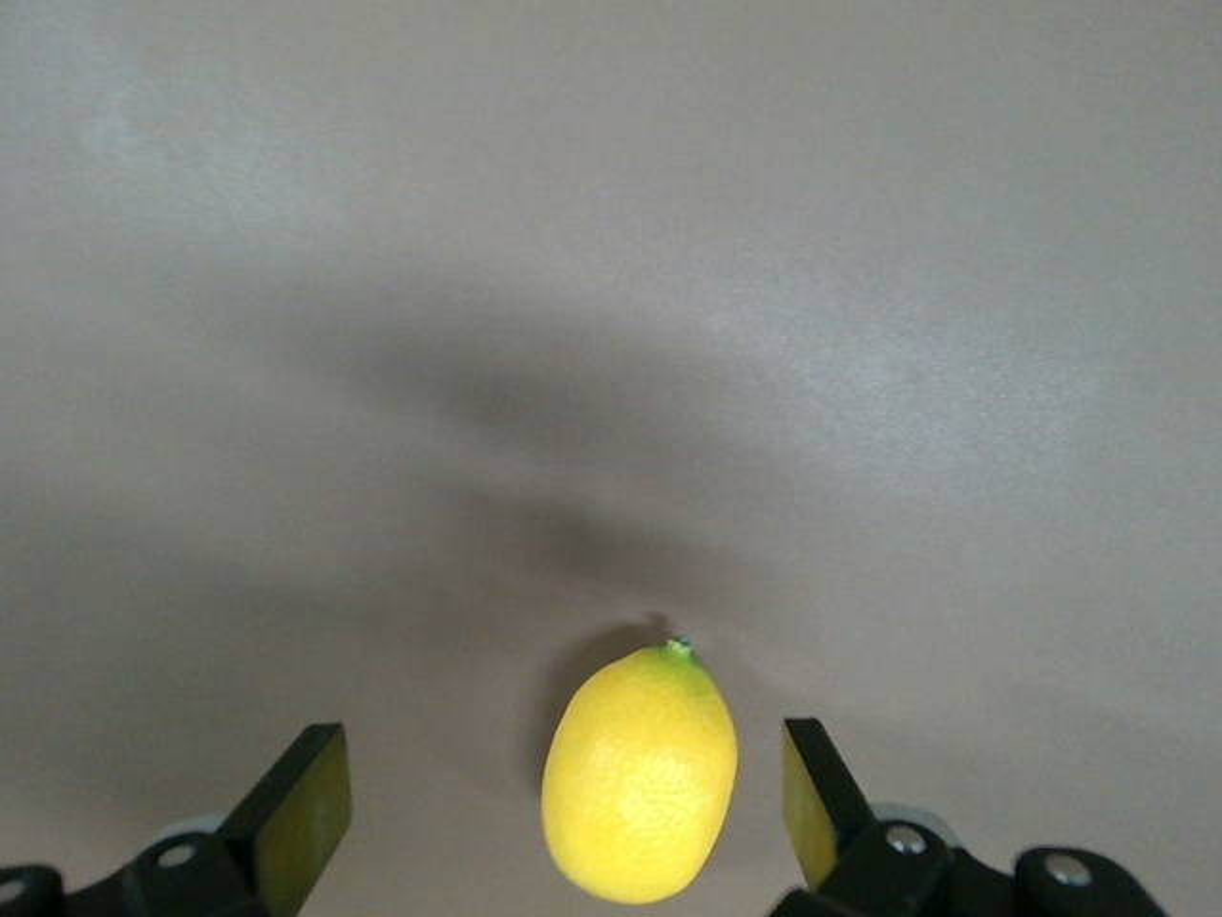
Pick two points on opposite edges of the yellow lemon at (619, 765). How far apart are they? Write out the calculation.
Actual span ≈ 5.7 cm
Opposite edges: (549, 752), (732, 788)
Span in pixels = √((732 − 549)² + (788 − 752)²) = 187 px
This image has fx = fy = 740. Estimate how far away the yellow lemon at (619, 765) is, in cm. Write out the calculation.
Depth = focal length × actual span / span in pixels = 740 × 5.7 / 187 = 22.6 cm
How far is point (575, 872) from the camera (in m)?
0.221
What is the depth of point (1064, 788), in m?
0.260
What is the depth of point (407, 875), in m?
0.293
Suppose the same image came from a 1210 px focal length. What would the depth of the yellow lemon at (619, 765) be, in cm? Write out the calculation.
Depth = focal length × actual span / span in pixels = 1210 × 5.7 / 187 = 36.9 cm
